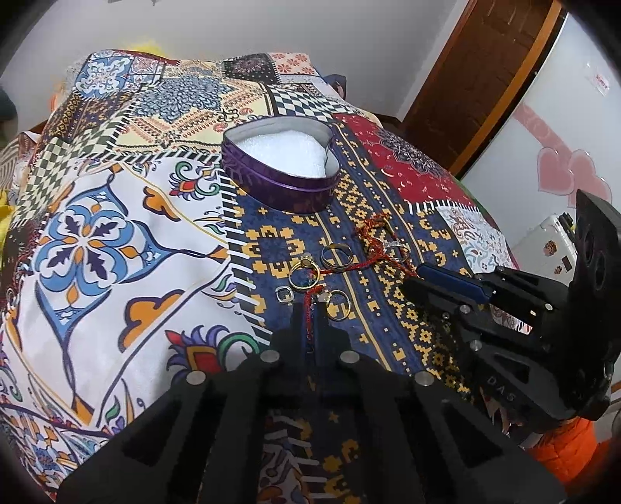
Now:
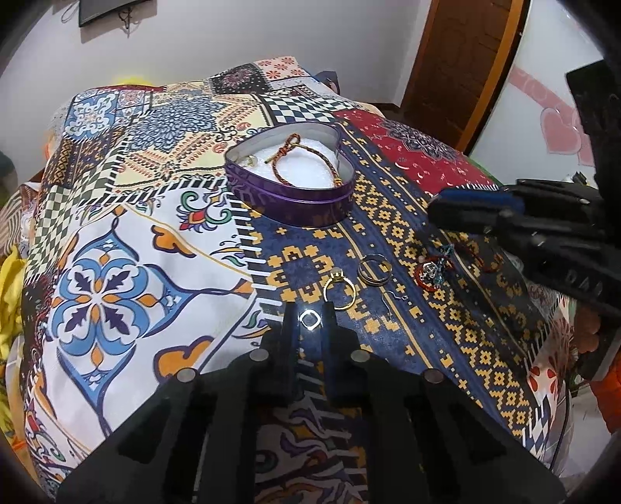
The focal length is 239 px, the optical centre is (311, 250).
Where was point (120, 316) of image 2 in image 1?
[102, 261]
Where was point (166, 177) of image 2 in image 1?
[165, 145]
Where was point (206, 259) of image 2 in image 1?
[189, 225]
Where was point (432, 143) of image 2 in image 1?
[421, 158]
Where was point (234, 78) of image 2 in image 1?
[246, 65]
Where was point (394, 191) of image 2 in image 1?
[374, 193]
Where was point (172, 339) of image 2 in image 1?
[146, 289]
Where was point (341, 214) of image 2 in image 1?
[320, 206]
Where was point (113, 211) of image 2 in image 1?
[110, 168]
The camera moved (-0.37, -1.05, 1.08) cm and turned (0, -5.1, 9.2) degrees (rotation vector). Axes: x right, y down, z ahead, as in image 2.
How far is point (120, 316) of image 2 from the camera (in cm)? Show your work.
Same point in image 1: (102, 261)
Lens distortion: too large to triangulate
Estimated depth ≈ 8.8 cm
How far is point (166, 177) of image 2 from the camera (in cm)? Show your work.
Same point in image 1: (165, 145)
Lens distortion: too large to triangulate
Estimated depth ≈ 17.3 cm
